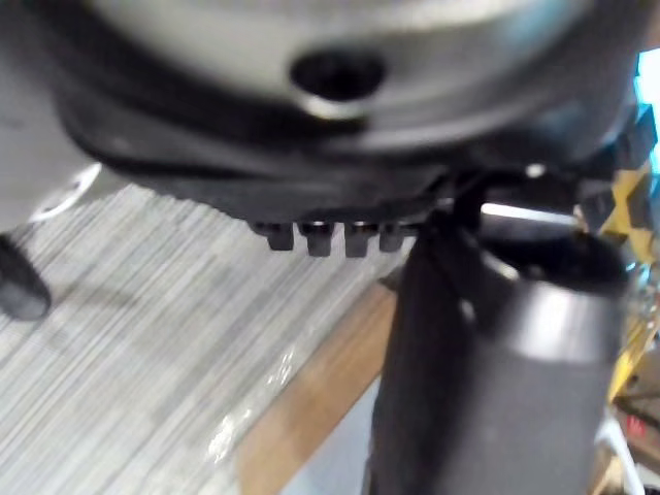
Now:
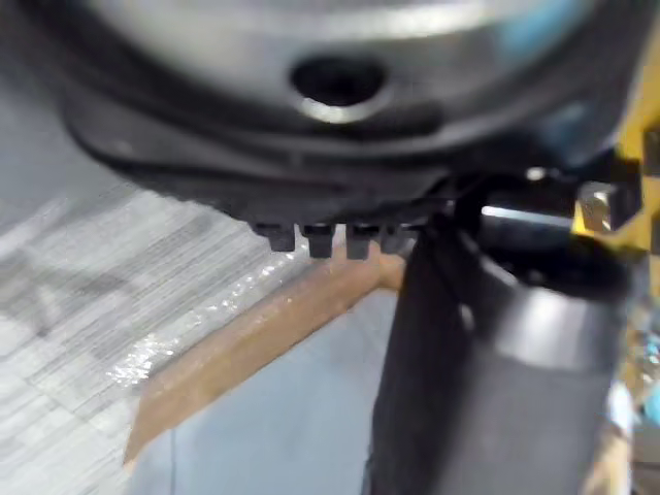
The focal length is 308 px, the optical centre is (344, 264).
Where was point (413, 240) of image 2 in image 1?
on the gripper
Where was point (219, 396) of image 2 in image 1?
[306, 462]
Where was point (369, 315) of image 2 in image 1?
hidden
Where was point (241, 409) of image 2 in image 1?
[329, 473]
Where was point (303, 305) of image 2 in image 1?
[348, 369]
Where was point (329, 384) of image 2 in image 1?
hidden
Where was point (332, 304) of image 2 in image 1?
[372, 367]
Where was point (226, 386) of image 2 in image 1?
[308, 452]
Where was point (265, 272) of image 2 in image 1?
[305, 338]
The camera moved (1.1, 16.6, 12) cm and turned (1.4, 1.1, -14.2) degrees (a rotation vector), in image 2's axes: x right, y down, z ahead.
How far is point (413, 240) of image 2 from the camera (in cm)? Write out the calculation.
In image 1: it moves with the camera, so can't triangulate
Depth by eye: about 11.3 cm
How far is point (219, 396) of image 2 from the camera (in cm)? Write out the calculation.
In image 1: (306, 462)
Lens distortion: small
Corrected for the turn = (306, 462) rotated by (-1.4, -1.1, 14.2) degrees = (250, 457)
Parallax in y = 457 - 396 = 61 px
Pixels from centre = 457 - 264 = 193 px
Depth = (focal length * move down - pixels from centre * move ahead) / parallax = (308 * 16.6 - 193 * 12) / 61 = (5112.8 - 2316) / 61 = 2796.8 / 61 = 45.8 cm
